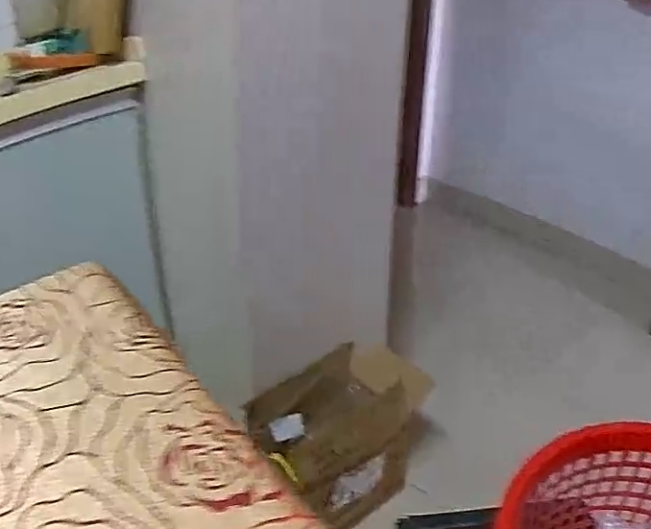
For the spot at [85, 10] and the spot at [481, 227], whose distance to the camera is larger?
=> The spot at [481, 227]
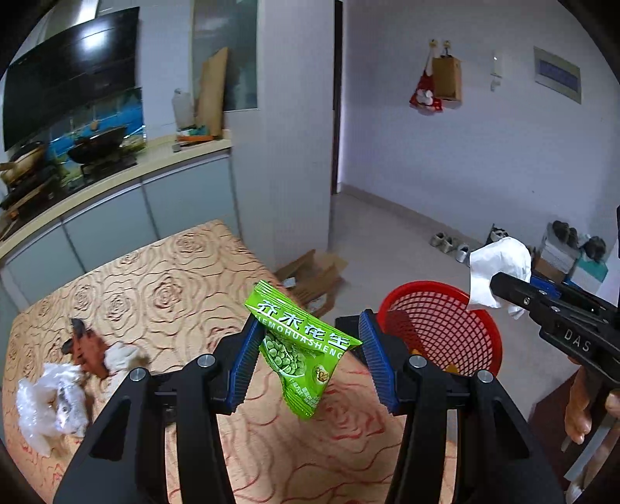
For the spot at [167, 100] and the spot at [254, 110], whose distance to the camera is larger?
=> The spot at [167, 100]
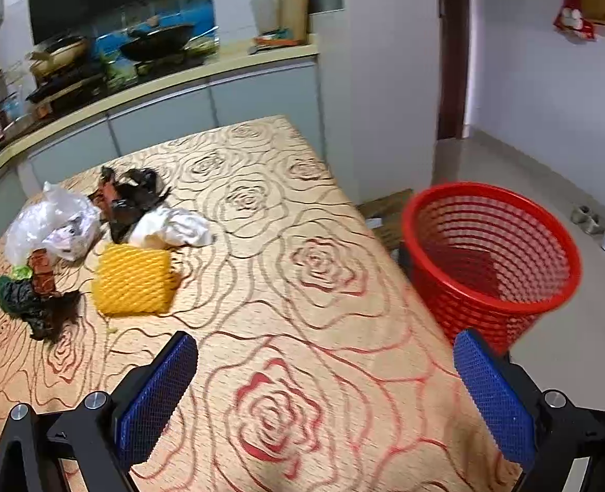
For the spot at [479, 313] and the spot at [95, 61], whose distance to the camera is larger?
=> The spot at [95, 61]
